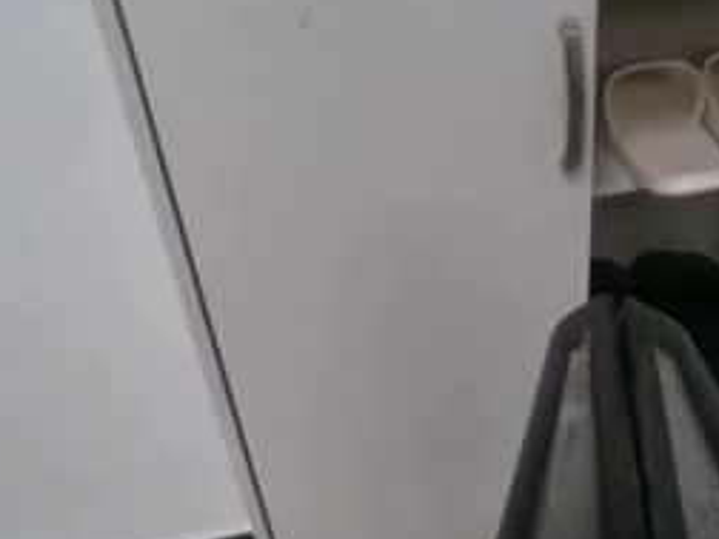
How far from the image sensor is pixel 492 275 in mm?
552

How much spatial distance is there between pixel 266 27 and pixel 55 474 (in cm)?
59.2

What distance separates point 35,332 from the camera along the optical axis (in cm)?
82.7

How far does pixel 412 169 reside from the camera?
506 mm

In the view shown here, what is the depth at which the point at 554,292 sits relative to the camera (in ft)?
1.863

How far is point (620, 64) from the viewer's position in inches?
30.07

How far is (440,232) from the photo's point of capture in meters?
0.530

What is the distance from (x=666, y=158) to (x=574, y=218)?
0.370 feet

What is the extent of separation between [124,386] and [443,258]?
429mm

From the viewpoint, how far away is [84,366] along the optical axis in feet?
2.798

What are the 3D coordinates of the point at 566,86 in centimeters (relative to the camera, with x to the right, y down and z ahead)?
(11.0, -9.6, 49.5)

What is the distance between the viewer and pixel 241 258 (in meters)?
0.513

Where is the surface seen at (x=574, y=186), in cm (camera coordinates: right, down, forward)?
(12.2, -4.7, 52.8)

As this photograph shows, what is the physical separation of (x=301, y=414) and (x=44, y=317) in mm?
330

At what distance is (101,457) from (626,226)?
0.530 metres

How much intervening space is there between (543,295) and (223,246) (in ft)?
0.629

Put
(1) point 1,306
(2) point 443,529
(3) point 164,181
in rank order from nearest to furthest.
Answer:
(3) point 164,181, (2) point 443,529, (1) point 1,306

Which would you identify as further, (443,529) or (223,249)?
(443,529)

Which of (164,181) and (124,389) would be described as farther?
(124,389)

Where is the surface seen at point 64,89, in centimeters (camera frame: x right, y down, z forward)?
(-20.3, -12.4, 73.2)

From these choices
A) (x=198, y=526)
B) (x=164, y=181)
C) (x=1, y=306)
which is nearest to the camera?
(x=164, y=181)

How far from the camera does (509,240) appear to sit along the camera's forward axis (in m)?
0.543
